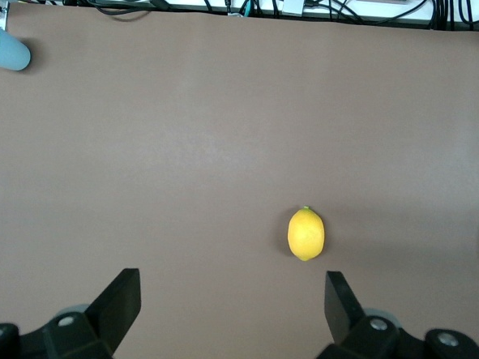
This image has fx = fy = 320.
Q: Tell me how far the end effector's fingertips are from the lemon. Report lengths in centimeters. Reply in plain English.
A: The lemon is located 37.8 cm from the end effector's fingertips.
